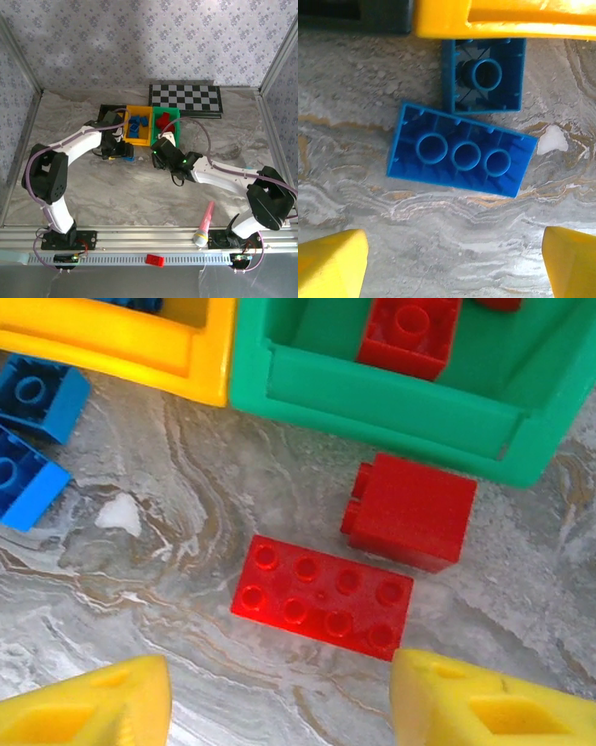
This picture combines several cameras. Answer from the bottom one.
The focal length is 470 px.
> What does the red brick at (x=321, y=596) measure across in millimetres? Roughly is fine. Write numbers in words.
thirty-one millimetres
> Figure out the length of the red brick at (x=321, y=596). Report lengths in millimetres. Roughly is fine. Write numbers in words.
sixty-three millimetres
> Checking: how far is the red brick at (x=321, y=596) from my camera right now in millimetres? Roughly is fine. Write numbers in words.
one hundred seventy-five millimetres
